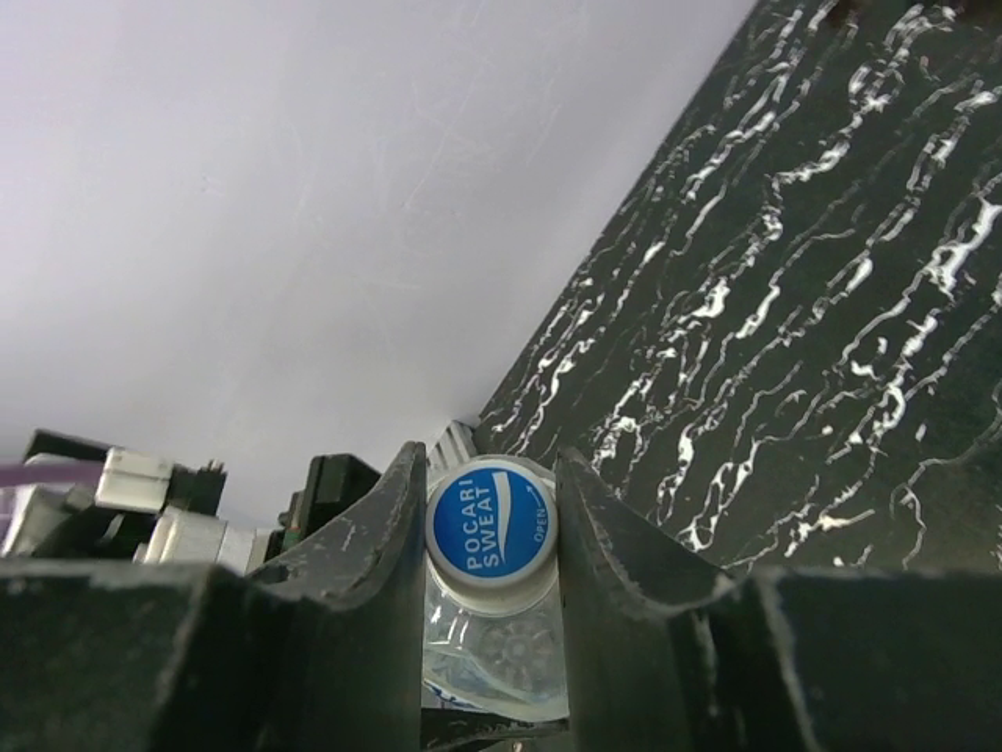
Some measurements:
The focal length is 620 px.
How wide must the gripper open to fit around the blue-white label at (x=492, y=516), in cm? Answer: That'd be about 2 cm.
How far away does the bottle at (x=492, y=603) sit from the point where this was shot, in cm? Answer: Depth: 12 cm.
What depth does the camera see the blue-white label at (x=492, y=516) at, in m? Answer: Looks like 0.13 m.
